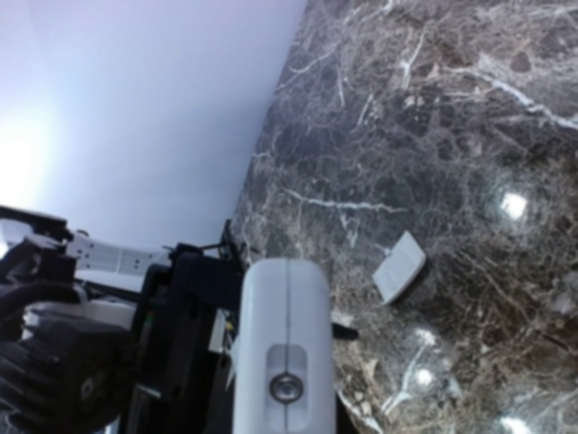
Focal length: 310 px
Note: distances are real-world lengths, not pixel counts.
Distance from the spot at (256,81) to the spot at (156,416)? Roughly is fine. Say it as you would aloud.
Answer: seven hundred ten millimetres
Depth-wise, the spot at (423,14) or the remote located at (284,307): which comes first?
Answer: the remote located at (284,307)
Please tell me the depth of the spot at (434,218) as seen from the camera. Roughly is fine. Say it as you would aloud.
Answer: one hundred ninety-seven millimetres
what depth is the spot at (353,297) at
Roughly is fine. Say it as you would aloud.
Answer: two hundred sixty-two millimetres
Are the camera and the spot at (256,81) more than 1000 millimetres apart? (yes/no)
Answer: no
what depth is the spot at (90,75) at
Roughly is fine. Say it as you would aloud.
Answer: five hundred eighty-three millimetres
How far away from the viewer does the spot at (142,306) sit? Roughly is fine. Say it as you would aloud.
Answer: one hundred thirty millimetres
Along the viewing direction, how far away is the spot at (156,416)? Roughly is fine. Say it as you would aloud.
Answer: one hundred twenty-one millimetres
